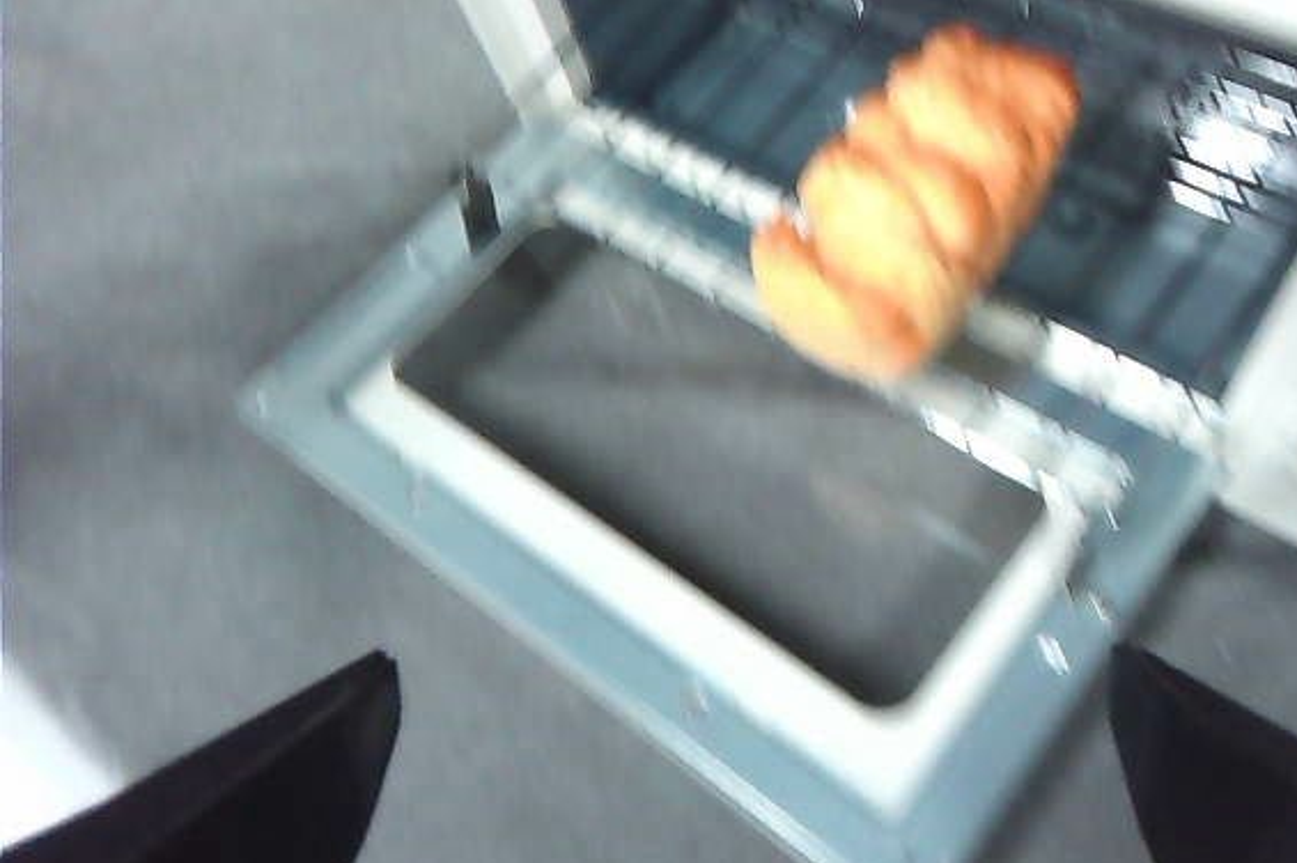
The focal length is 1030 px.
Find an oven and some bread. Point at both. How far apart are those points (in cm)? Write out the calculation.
Oven: at (850, 595), depth ≈ 35.2 cm
Bread: at (921, 196), depth ≈ 26.8 cm
Difference across the image ≈ 11.7 cm
Depth difference = 35.2 - 26.8 = 8.4 cm
Straight-line distance = √(difference across the image² + depth difference²) = √(11.7² + 8.4²) = 14.4 cm
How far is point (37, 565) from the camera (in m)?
0.41
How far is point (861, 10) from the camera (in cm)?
43.7
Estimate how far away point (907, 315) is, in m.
0.27
